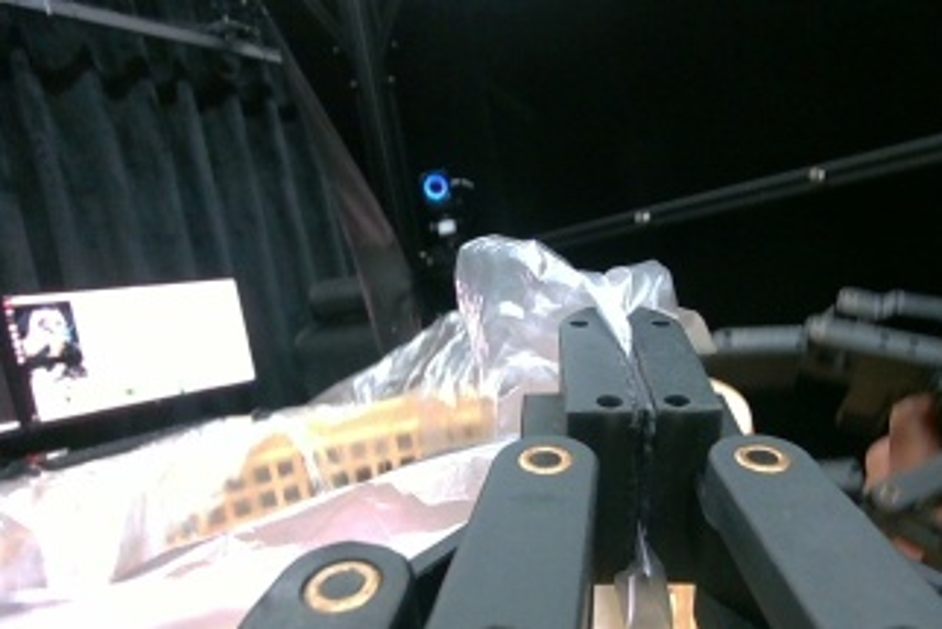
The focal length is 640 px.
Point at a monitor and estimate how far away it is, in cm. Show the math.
Position in the image: (118, 346)
Endpoints: (119, 292), (141, 401)
Apparent size = sqrt((141 - 119)^2 + (401 - 292)^2) = 111 px
Physical size: about 32.6 cm
Depth = focal length * physical size / apparent size = 640 * 32.6 / 111 = 188.0 cm
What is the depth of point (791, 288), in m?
1.091
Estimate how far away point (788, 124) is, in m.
1.038
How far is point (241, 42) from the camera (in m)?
2.368
